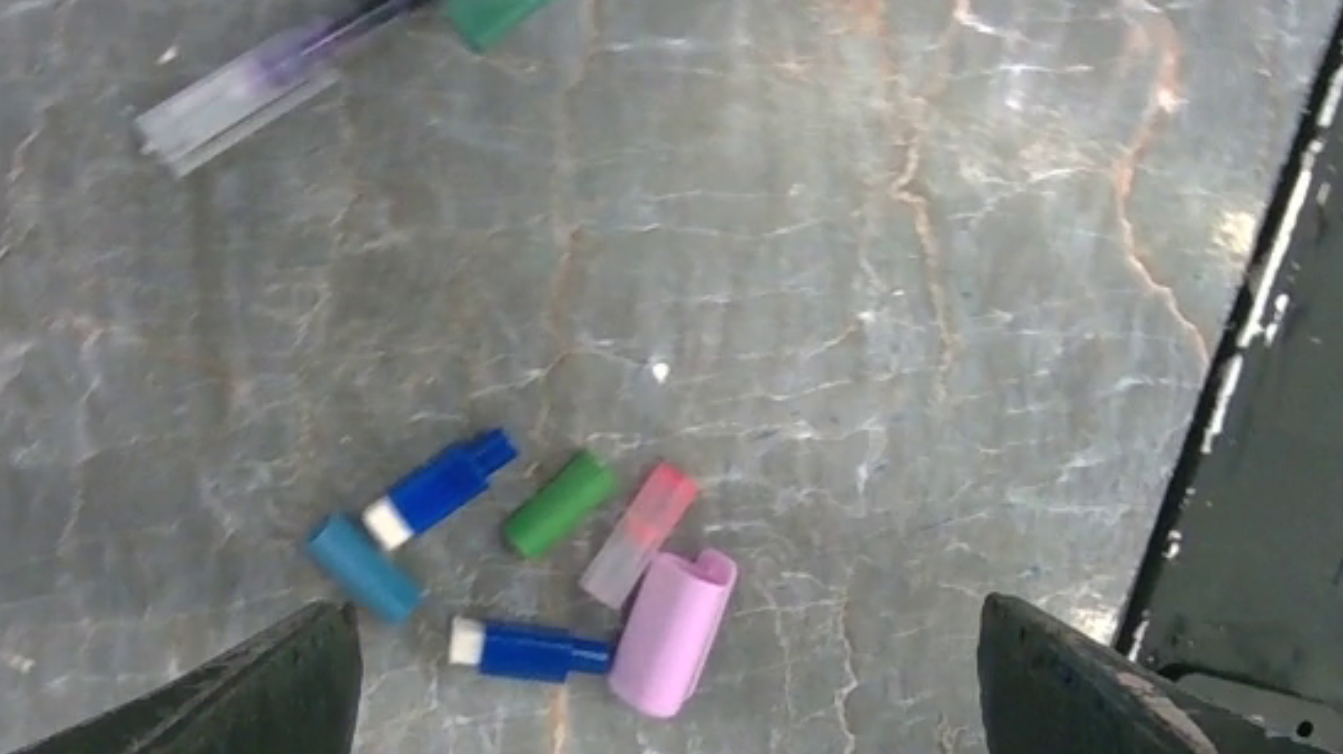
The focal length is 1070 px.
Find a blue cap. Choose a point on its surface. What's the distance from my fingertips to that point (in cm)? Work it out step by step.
Where the fingertips would meet: pixel (665, 624), depth ~ 14.9 cm
Blue cap: pixel (340, 548), depth ~ 26.1 cm
Ahead = object depth - fingertip depth = 26.1 - 14.9 = 11.2 cm
Right of the fingertips ~ -8.2 cm
Down from the fingertips ~ -0.4 cm
Straight-line distance = sqrt(ahead**2 + right**2 + down**2) = sqrt(11.2**2 + (-8.2)**2 + (-0.4)**2) = 13.9 cm
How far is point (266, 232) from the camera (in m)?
0.25
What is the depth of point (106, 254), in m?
0.24
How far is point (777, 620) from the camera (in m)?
0.30
